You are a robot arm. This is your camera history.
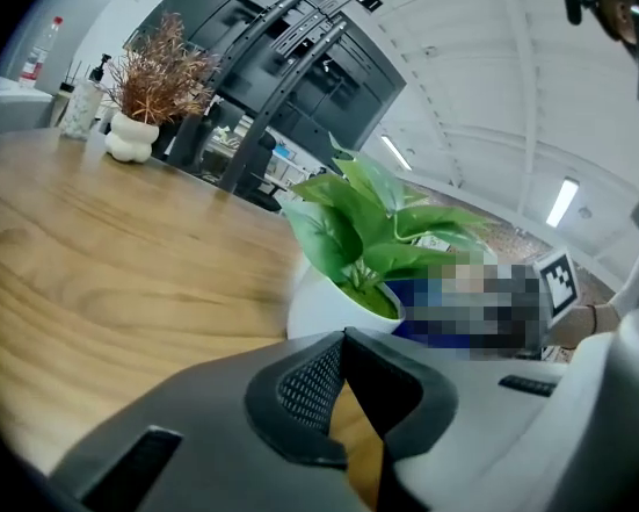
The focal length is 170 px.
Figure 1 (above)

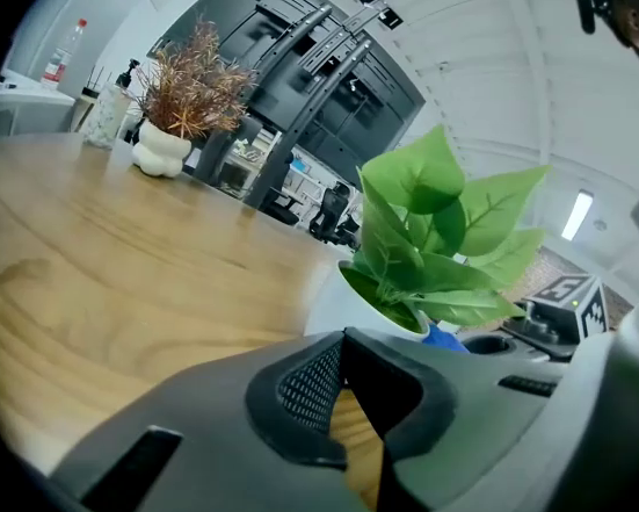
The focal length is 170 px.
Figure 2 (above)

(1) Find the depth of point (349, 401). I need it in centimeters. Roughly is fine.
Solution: around 13 centimeters
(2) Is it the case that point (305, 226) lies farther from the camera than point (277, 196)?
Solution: yes
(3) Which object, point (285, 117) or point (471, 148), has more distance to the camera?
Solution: point (471, 148)
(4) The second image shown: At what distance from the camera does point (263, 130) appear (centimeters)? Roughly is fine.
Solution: around 222 centimeters
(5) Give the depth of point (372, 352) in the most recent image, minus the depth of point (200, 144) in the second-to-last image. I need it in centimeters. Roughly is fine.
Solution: -107 centimeters
